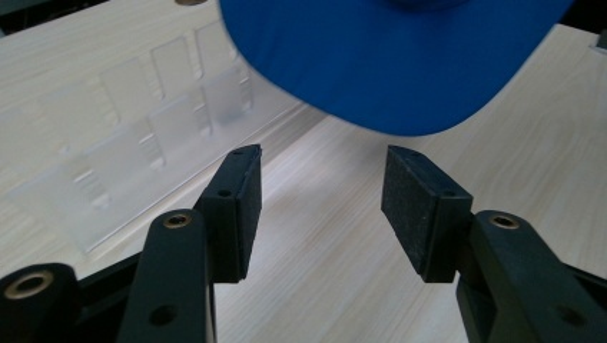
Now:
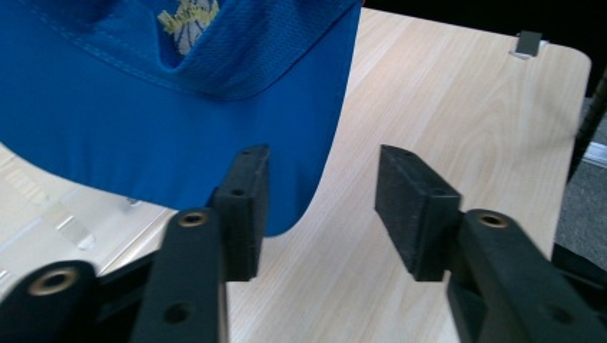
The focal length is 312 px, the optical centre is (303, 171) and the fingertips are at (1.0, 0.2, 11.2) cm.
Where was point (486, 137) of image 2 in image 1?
[565, 113]
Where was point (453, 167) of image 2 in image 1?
[531, 133]
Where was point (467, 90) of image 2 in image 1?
[546, 73]
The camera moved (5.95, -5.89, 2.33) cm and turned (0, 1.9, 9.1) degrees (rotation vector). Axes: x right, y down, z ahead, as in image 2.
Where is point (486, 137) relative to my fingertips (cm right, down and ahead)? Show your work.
Match in image 1: (565, 113)
Lens distortion: small
With the camera's turn undone = (565, 113) rotated by (0, -1.9, -9.1) degrees = (536, 76)
Shift in y = 76 - 137 = -61 px
Pixels from centre = 76 - 171 = -95 px
Depth = (focal length × move down - pixels from centre × move ahead) / shift = (312 × (-5.89) - (-95) × 2.33) / (-61) = (-1837.68 - (-221.35)) / (-61) = -1616.33 / (-61) = 26.5 cm
Right of the camera = (x - centre x) × depth / focal length = (486 - 303) × 26.5 / 312 = 15.5 cm
Down from the camera = (y - centre y) × depth / focal length = (137 - 171) × 26.5 / 312 = -2.9 cm
From the fingertips = (right, down, depth) - fingertips = (15.5, -2.9, 26.5) - (1.0, 0.2, 11.2) = (14.5, -3.1, 15.3) cm
Would closing now pinch that exact spot? no
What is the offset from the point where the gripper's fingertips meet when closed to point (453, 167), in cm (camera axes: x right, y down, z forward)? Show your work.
Match in image 1: (531, 133)
Lens distortion: small
With the camera's turn undone = (531, 133) rotated by (0, -1.9, -9.1) degrees = (507, 100)
Shift in y = 100 - 167 = -67 px
Pixels from centre = 100 - 171 = -71 px
Depth = (focal length × move down - pixels from centre × move ahead) / shift = (312 × (-5.89) - (-71) × 2.33) / (-67) = (-1837.68 - (-165.43)) / (-67) = -1672.25 / (-67) = 25.0 cm
Right of the camera = (x - centre x) × depth / focal length = (453 - 303) × 25.0 / 312 = 12.0 cm
Down from the camera = (y - centre y) × depth / focal length = (167 - 171) × 25.0 / 312 = -0.3 cm
From the fingertips = (right, down, depth) - fingertips = (12.0, -0.3, 25.0) - (1.0, 0.2, 11.2) = (11.0, -0.5, 13.8) cm
Would closing now pinch that exact spot? no
